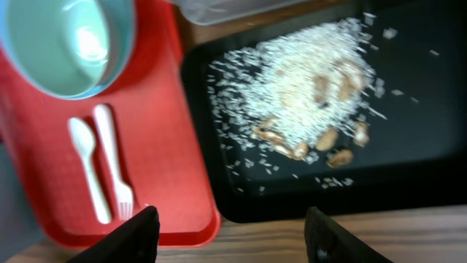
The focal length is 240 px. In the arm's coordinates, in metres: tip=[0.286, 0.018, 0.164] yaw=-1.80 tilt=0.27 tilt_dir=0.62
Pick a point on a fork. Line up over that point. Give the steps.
Fork: at (103, 114)
Going straight down, the gripper lands at: (263, 125)
Gap right in the image ≈ -0.197 m
Gap up in the image ≈ 0.003 m
Image right, in the arm's axes = (cos(yaw), sin(yaw)) = (cos(-1.80), sin(-1.80)) = (-0.227, -0.974)
Image up, in the arm's axes = (-sin(yaw), cos(yaw)) = (0.974, -0.227)
Move = gap right × image right + gap up × image up = -0.197 × (-0.227, -0.974) + 0.003 × (0.974, -0.227) = (0.048, 0.191) m
Goal = tip + move = (0.286, 0.018) + (0.048, 0.191) = (0.334, 0.209) m
Distance to move = √(0.048² + 0.191²) = 0.197 m
Lined up before the move (within 0.02 m)? 0.197 ≥ 0.02, so no
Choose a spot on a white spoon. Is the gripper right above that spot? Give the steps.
White spoon: at (83, 139)
Going straight down, the gripper lands at: (263, 125)
Gap right in the image ≈ -0.232 m
Gap up in the image ≈ -0.032 m
Image right, in the arm's axes = (cos(yaw), sin(yaw)) = (cos(-1.80), sin(-1.80)) = (-0.227, -0.974)
Image up, in the arm's axes = (-sin(yaw), cos(yaw)) = (0.974, -0.227)
Move = gap right × image right + gap up × image up = -0.232 × (-0.227, -0.974) + (-0.032) × (0.974, -0.227) = (0.021, 0.233) m
Goal = tip + move = (0.286, 0.018) + (0.021, 0.233) = (0.307, 0.251) m
Distance to move = √(0.021² + 0.233²) = 0.234 m
Lined up (within 0.02 m)? 0.234 ≥ 0.02, so no
